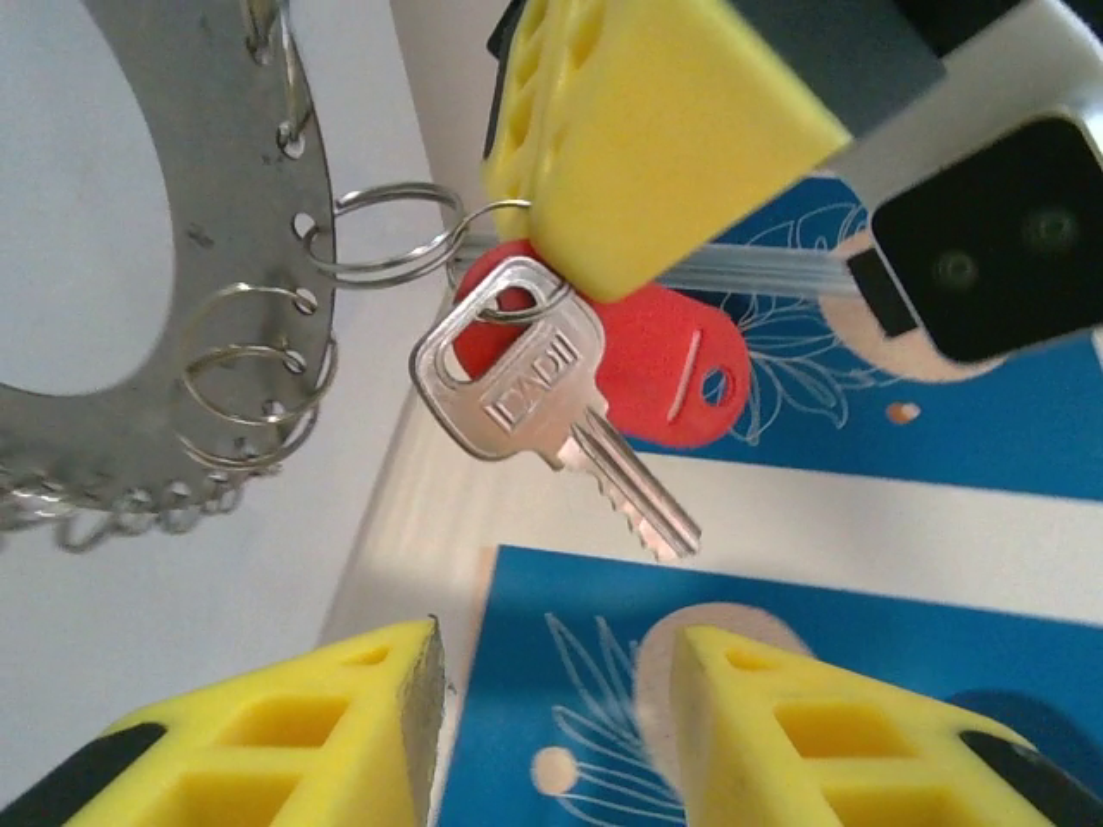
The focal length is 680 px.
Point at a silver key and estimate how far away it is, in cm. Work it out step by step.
Location: (509, 388)
Edges: (456, 307), (697, 548)
Apparent size = sqrt((697 - 456)^2 + (548 - 307)^2) = 341 px
Actual size: about 5.0 cm
Depth = focal length * actual size / apparent size = 680 * 5.0 / 341 = 10.0 cm
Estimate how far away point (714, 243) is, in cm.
82.3
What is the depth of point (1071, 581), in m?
0.606
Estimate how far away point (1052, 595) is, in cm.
60.0
